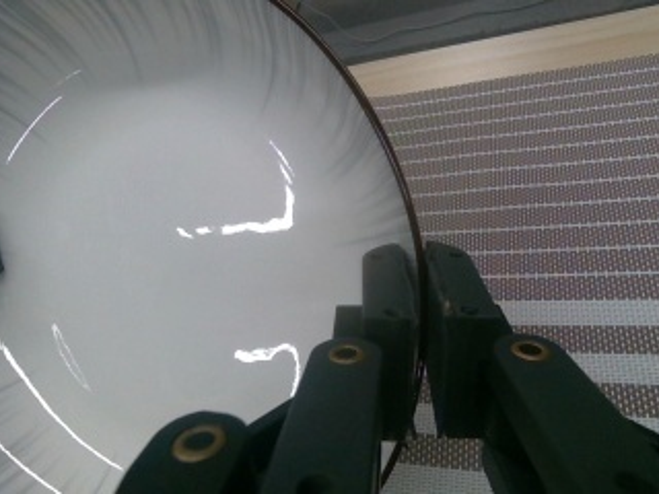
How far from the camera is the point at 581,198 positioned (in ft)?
0.666

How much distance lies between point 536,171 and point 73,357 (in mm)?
222

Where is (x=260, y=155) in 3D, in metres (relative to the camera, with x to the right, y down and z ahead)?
(-0.021, -0.028, 0.141)

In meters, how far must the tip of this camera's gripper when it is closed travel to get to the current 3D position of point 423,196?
0.138

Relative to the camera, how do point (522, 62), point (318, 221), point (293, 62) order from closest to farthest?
point (293, 62), point (318, 221), point (522, 62)

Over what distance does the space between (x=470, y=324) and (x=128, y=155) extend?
13.9cm

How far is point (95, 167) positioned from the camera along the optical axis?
0.169m

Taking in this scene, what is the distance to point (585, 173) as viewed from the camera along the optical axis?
0.210m

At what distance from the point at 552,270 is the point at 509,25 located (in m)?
1.536

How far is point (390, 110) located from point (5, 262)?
0.220m

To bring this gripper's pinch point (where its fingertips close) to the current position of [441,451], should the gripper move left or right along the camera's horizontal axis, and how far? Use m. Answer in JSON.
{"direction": "right", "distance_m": 0.023}

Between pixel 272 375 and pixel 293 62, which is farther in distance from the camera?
pixel 272 375

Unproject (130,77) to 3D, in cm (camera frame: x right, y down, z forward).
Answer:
(-6.3, -5.4, 14.8)

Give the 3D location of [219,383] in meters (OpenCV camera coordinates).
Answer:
(-0.038, 0.048, 0.160)

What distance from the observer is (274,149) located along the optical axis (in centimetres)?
13.7

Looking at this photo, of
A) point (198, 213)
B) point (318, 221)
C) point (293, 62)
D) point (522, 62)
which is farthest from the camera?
point (522, 62)

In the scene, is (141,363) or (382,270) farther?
(141,363)

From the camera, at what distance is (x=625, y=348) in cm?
16.1

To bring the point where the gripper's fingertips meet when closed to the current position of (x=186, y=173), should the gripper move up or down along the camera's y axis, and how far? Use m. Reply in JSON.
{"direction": "up", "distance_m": 0.031}

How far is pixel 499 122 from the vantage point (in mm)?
251

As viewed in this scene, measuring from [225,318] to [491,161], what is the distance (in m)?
0.162

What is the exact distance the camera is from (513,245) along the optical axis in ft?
0.665

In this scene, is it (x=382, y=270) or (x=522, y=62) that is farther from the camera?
(x=522, y=62)

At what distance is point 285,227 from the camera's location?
5.64 inches

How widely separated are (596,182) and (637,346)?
0.084 meters

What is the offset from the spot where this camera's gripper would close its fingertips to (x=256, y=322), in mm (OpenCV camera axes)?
(-43, 19, 43)

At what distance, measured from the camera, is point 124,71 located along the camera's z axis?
5.76 inches
